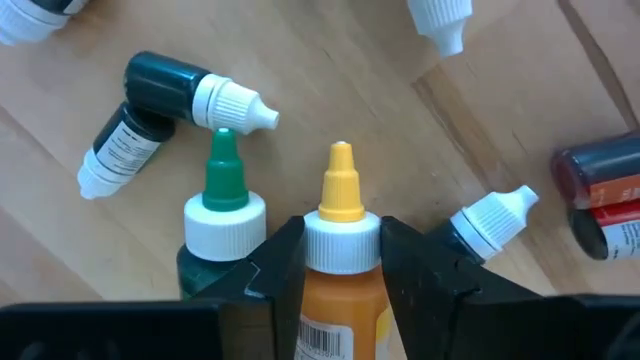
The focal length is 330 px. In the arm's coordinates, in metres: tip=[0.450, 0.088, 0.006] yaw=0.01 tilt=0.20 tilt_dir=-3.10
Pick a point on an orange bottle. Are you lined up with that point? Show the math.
Orange bottle: pixel (345, 319)
Spot straight below the gripper: (350, 234)
Offset right in the image: about 0.002 m
Offset up in the image: about -0.014 m
Image right, in the arm's axes = (cos(yaw), sin(yaw)) = (cos(0.01), sin(0.01)) = (1.000, 0.010)
Image up, in the arm's axes = (-sin(yaw), cos(yaw)) = (-0.010, 1.000)
Move = offset right * image right + offset up * image up = 0.002 * (1.000, 0.010) + (-0.014) * (-0.010, 1.000) = (0.002, -0.014) m
Goal = tip + move = (0.450, 0.088) + (0.002, -0.014) = (0.452, 0.074) m
Length of the move = sqrt(0.002^2 + (-0.014)^2) = 0.014 m
Lined up (within 0.02 m)? 0.014 < 0.02, so yes
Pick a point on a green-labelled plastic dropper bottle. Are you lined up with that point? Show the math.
Green-labelled plastic dropper bottle: pixel (225, 211)
Spot straight below the gripper: (350, 234)
Offset right in the image: about -0.036 m
Offset up in the image: about 0.012 m
Image right, in the arm's axes = (cos(yaw), sin(yaw)) = (cos(0.01), sin(0.01)) = (1.000, 0.010)
Image up, in the arm's axes = (-sin(yaw), cos(yaw)) = (-0.010, 1.000)
Move = offset right * image right + offset up * image up = -0.036 * (1.000, 0.010) + 0.012 * (-0.010, 1.000) = (-0.036, 0.012) m
Goal = tip + move = (0.450, 0.088) + (-0.036, 0.012) = (0.414, 0.100) m
Length of the move = sqrt((-0.036)^2 + 0.012^2) = 0.038 m
Lined up (within 0.02 m)? 0.038 >= 0.02, so no
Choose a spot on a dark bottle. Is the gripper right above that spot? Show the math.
Dark bottle: pixel (594, 168)
Spot straight below the gripper: (350, 234)
Offset right in the image: about 0.066 m
Offset up in the image: about 0.028 m
Image right, in the arm's axes = (cos(yaw), sin(yaw)) = (cos(0.01), sin(0.01)) = (1.000, 0.010)
Image up, in the arm's axes = (-sin(yaw), cos(yaw)) = (-0.010, 1.000)
Move = offset right * image right + offset up * image up = 0.066 * (1.000, 0.010) + 0.028 * (-0.010, 1.000) = (0.066, 0.029) m
Goal = tip + move = (0.450, 0.088) + (0.066, 0.029) = (0.516, 0.117) m
Length of the move = sqrt(0.066^2 + 0.029^2) = 0.072 m
Lined up (within 0.02 m)? 0.072 >= 0.02, so no
